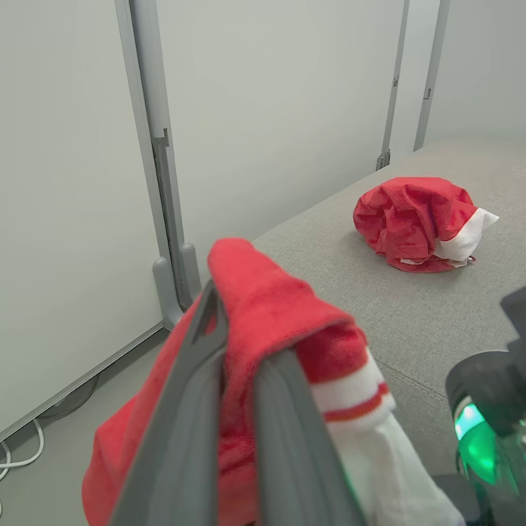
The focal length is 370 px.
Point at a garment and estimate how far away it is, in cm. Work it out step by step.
Location: (417, 218)
Endpoints: (393, 265), (446, 180)
Apparent size = √((446 − 393)² + (265 − 180)²) = 100 px
Actual size ≈ 12.3 cm
Distance = focal length × actual size / apparent size = 370 × 12.3 / 100 = 45.5 cm
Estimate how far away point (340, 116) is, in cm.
113.7
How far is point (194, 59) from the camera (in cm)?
68.8
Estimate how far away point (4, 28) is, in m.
0.461
